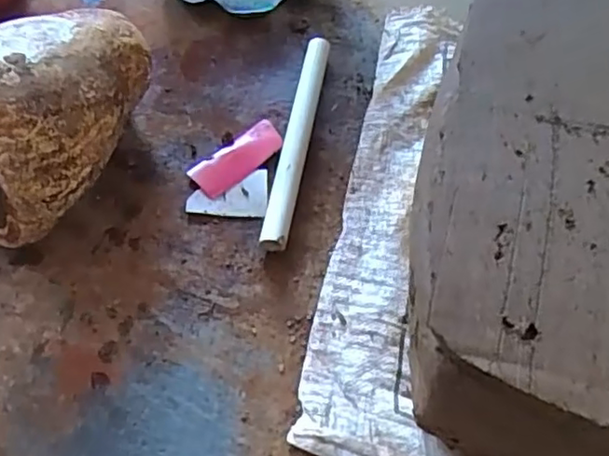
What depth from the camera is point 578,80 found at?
1.613 feet

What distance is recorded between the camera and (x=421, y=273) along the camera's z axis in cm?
47.9

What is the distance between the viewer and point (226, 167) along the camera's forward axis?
25.32 inches

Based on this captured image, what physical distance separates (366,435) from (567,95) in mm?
307

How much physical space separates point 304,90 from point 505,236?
1.052ft

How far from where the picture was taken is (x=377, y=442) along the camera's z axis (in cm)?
53.2

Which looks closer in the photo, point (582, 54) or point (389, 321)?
point (582, 54)

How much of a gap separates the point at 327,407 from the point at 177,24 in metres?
0.467

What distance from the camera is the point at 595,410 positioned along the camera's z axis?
1.296 ft

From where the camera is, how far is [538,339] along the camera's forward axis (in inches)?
16.18

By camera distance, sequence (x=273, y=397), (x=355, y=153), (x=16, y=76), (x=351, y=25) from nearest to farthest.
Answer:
1. (x=16, y=76)
2. (x=273, y=397)
3. (x=355, y=153)
4. (x=351, y=25)

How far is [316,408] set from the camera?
0.542 meters

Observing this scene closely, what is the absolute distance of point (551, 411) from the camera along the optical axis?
0.404 meters

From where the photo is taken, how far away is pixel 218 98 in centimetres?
69.0

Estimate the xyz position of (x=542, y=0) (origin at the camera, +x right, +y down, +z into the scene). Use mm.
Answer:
(195, -189, 526)

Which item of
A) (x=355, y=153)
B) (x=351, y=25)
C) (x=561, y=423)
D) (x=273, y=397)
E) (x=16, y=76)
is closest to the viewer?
(x=561, y=423)

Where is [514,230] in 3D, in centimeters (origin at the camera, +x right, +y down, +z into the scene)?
(13.8, 0.0, 44.0)

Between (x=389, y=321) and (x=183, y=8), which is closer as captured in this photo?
(x=389, y=321)

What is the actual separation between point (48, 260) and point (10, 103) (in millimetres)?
177

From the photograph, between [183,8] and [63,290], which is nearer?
[63,290]

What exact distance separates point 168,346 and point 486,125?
0.323 metres

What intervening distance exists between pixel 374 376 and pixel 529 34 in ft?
1.016

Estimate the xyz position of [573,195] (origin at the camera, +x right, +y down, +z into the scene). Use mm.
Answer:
(181, -24, 451)
